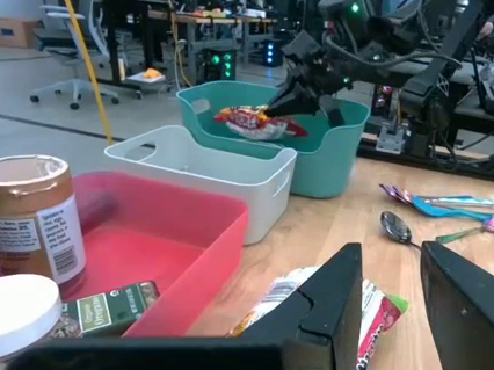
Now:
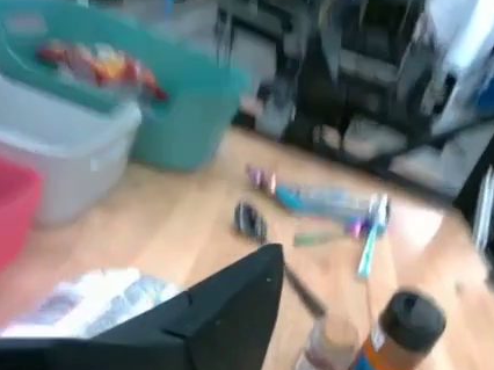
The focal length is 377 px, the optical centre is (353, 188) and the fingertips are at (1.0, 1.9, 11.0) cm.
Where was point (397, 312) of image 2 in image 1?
out of view
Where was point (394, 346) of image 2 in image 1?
out of view
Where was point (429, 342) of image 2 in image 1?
out of view
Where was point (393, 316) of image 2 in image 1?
out of view
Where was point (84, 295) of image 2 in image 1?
[295, 282]
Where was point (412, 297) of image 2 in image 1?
out of view
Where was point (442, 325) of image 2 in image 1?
out of view
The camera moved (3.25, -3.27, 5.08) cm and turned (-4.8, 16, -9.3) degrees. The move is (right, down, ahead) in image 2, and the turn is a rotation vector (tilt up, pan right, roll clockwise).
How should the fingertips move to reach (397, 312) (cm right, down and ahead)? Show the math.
Match in image 1: out of view, so can't triangulate
Estimated depth ≈ 26.3 cm
Right of the camera = (x - centre x) · depth / focal length = (397 - 353) · 26.3 / 377 = 3.1 cm
Down from the camera = (y - centre y) · depth / focal length = (312 - 188) · 26.3 / 377 = 8.7 cm
From the fingertips = (right, down, depth) - fingertips = (3.1, 8.7, 26.3) - (1.0, 1.9, 11.0) = (2.1, 6.8, 15.3) cm
Between the fingers? no
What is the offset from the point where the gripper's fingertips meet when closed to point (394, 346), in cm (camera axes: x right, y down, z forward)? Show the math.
Match in image 1: out of view, so can't triangulate
Estimated depth ≈ 26.3 cm
Right of the camera = (x - centre x) · depth / focal length = (394 - 353) · 26.3 / 377 = 2.9 cm
Down from the camera = (y - centre y) · depth / focal length = (346 - 188) · 26.3 / 377 = 11.0 cm
From the fingertips = (right, down, depth) - fingertips = (2.9, 11.0, 26.3) - (1.0, 1.9, 11.0) = (1.9, 9.1, 15.3) cm
Between the fingers? no
